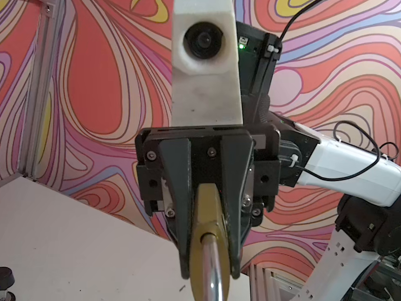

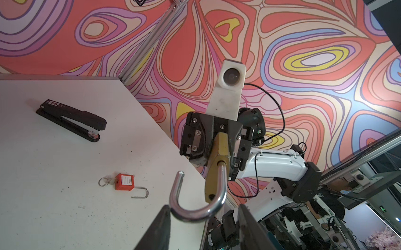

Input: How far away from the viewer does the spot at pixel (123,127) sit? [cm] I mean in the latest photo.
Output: 61.5 centimeters
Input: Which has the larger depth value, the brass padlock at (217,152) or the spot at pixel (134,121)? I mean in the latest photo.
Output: the spot at pixel (134,121)
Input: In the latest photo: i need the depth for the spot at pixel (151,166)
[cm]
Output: 60.1 centimeters
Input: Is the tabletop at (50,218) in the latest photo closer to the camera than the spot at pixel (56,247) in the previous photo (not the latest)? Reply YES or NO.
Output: YES
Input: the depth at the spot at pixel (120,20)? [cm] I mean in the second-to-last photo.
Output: 72.1 centimeters
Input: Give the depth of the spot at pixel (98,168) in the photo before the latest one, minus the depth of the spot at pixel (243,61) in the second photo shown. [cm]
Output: 12.8 centimeters
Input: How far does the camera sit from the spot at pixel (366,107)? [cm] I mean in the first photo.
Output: 69.0 centimeters
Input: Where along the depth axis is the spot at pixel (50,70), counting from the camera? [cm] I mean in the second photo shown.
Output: 52.1 centimeters
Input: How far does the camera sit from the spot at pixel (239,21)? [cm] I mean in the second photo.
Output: 67.8 centimeters
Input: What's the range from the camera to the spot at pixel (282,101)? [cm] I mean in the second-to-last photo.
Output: 71.0 centimeters
